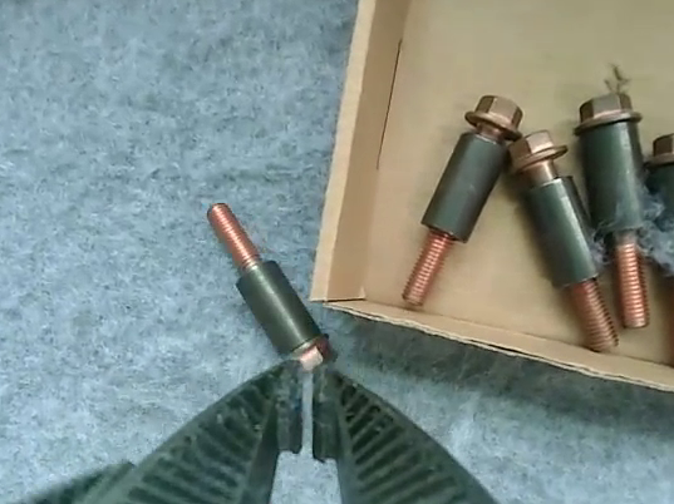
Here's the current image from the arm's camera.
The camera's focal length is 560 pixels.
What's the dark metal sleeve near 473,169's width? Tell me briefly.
The estimated width of the dark metal sleeve near 473,169 is 1.7 cm.
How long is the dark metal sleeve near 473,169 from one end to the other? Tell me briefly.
Lengthwise, the dark metal sleeve near 473,169 comes in at around 3.3 cm.
